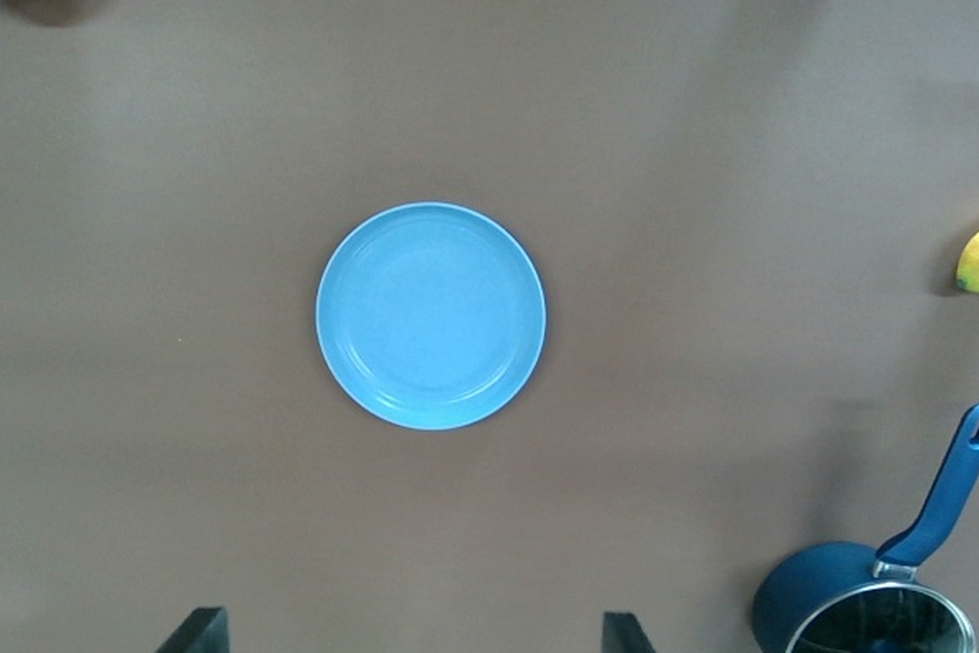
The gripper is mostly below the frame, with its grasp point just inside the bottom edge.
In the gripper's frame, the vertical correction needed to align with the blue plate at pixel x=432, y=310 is 8.8 cm up.
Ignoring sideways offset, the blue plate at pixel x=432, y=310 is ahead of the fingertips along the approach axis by 41.5 cm.
